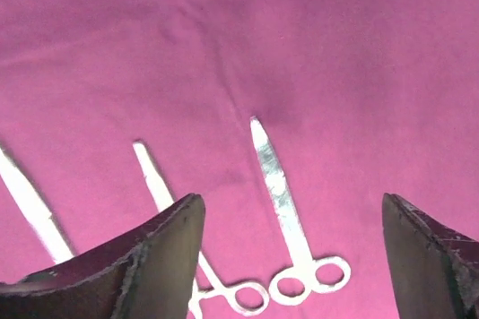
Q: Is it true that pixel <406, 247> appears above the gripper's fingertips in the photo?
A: no
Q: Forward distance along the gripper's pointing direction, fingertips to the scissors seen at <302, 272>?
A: 0.022 metres
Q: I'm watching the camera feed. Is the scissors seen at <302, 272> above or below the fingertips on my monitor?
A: below
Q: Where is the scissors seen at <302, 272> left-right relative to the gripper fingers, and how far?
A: 0.007 metres to the right
